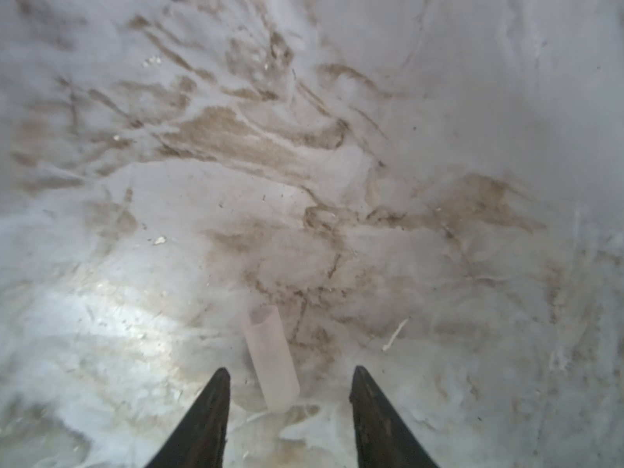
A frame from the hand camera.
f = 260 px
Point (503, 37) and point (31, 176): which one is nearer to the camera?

I'd say point (31, 176).

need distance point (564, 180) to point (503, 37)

Looks like 7.4 centimetres.

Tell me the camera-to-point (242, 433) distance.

That's 11.3 centimetres.

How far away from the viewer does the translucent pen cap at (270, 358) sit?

Around 11.1 centimetres.

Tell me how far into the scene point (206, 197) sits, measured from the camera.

9.7 centimetres or so.

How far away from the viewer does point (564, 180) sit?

Somewhere near 14.4 centimetres.

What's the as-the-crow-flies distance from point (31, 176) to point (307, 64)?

Approximately 10.4 centimetres.

